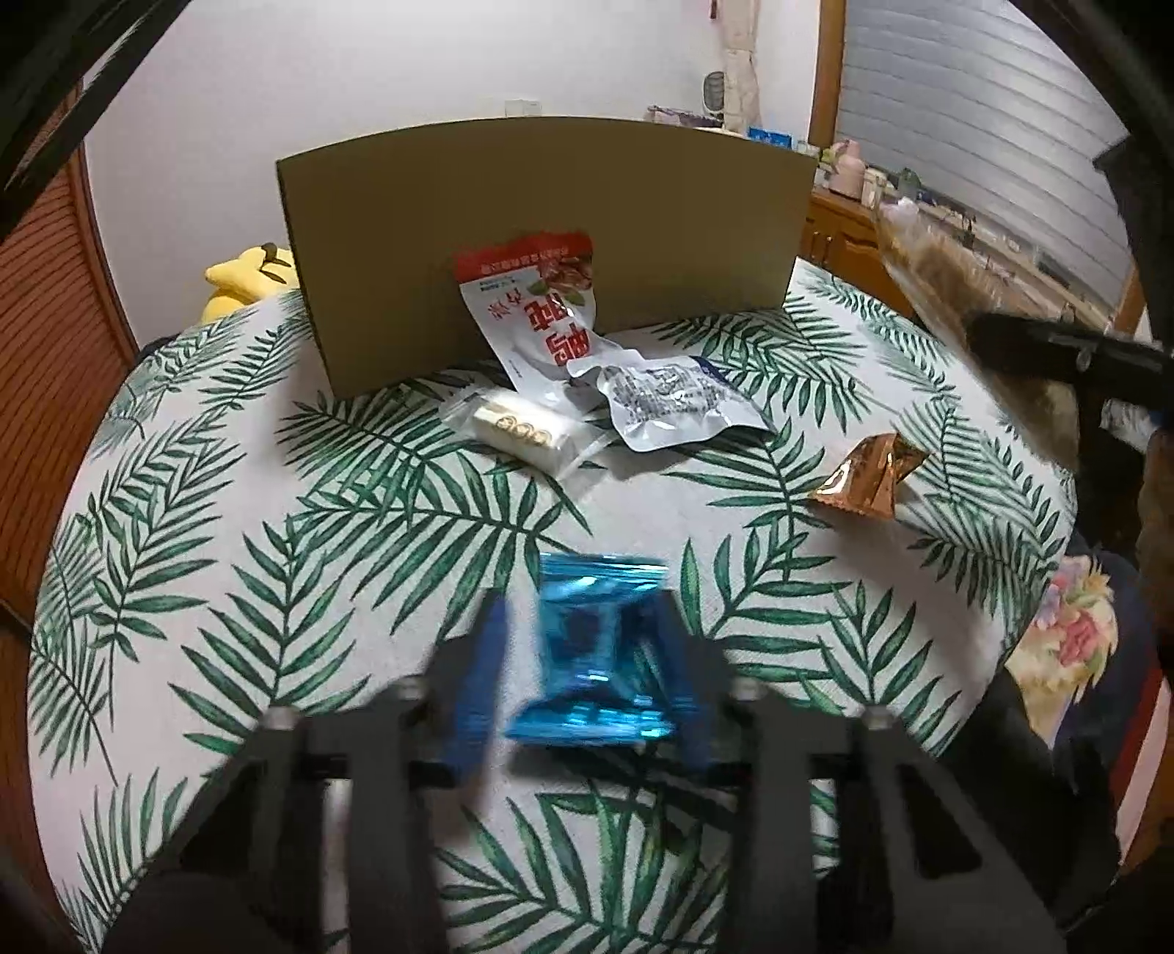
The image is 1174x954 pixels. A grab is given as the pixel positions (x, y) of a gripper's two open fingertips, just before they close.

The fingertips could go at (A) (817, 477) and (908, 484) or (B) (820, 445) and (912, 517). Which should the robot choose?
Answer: B

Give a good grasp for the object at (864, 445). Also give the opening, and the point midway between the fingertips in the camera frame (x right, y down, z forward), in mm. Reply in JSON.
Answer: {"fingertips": [[825, 448], [909, 512]], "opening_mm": 49, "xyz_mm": [124, -3, 168]}

